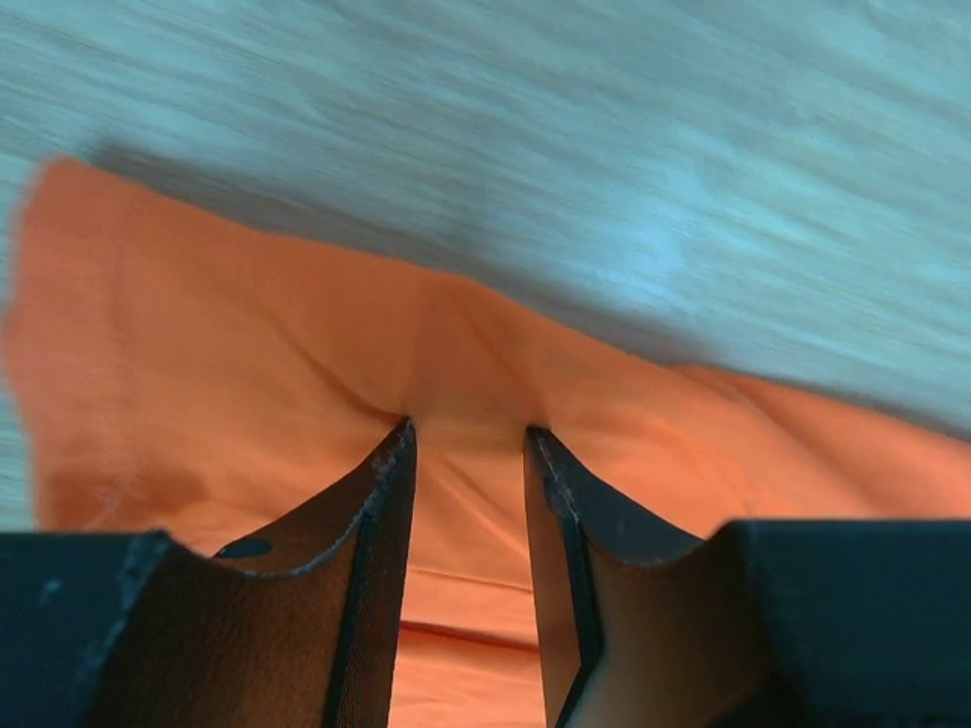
Quick sanity check: is the orange cloth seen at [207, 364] closer than 3 inches to the end effector tips? Return a boolean.
True
